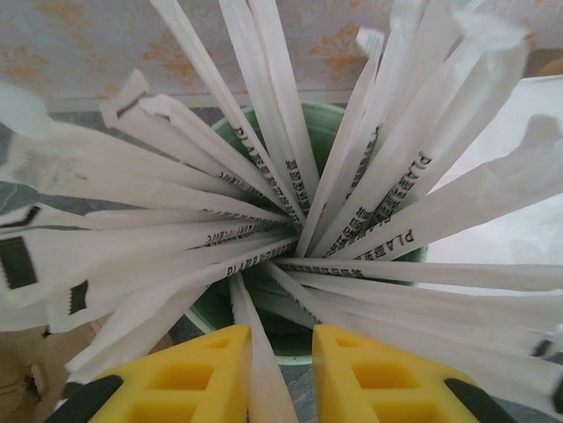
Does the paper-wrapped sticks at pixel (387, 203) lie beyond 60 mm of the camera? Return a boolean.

true

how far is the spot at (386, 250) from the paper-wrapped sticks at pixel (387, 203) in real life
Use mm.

20 mm

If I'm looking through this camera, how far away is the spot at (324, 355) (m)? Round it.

0.07 m

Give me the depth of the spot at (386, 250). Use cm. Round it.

14 cm

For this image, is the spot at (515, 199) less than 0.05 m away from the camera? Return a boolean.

false

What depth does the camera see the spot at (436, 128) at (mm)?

108 mm

